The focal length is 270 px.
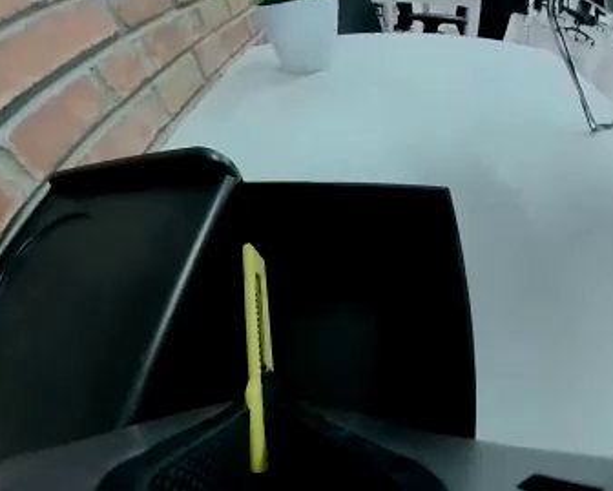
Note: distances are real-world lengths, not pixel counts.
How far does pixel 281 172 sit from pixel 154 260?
0.162m

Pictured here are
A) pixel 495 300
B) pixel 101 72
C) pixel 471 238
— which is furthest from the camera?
pixel 101 72

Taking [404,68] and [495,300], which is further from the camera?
[404,68]

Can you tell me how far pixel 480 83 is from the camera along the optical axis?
12.04 inches

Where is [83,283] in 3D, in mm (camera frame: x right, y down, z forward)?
(-92, 15, 91)

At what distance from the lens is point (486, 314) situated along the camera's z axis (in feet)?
0.477

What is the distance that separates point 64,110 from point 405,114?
12.57 inches

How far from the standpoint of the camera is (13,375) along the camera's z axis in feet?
0.216

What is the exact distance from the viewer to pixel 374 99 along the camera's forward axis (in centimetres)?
29.5

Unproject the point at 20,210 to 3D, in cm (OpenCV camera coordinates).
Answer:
(-21.1, -3.2, 14.2)

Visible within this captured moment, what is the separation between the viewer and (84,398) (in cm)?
6.3

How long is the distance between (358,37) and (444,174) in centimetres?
40.2

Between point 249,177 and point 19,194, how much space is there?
189mm

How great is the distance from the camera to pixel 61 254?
4.04 inches

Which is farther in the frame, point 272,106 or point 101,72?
point 272,106

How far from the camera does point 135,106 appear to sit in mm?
254

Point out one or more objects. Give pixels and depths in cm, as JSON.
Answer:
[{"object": "lid", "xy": [72, 336], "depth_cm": 7.7}]

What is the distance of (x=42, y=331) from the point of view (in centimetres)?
7.8
